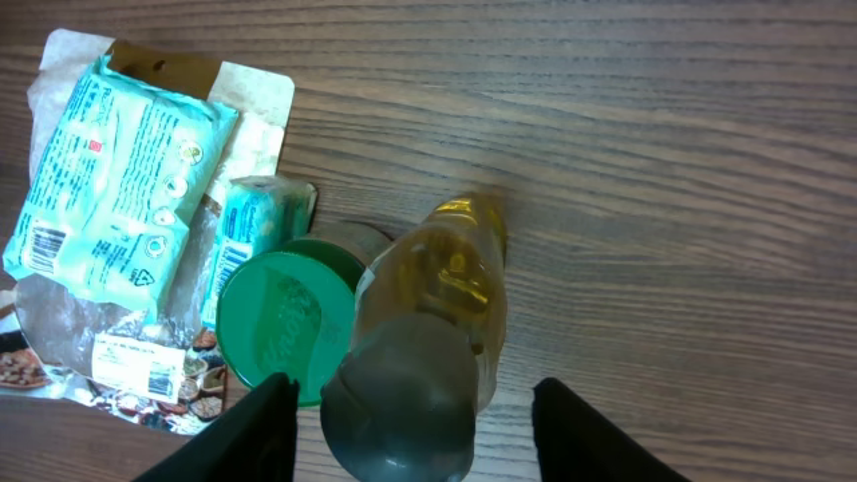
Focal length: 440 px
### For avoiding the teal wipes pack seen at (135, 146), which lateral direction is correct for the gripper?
right

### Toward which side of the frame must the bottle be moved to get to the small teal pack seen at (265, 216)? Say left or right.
left

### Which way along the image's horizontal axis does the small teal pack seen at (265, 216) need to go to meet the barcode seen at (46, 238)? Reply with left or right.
left

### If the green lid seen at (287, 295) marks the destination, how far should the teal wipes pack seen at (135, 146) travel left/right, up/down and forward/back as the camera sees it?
right by 9.4 cm, down by 6.9 cm and back by 5.0 cm

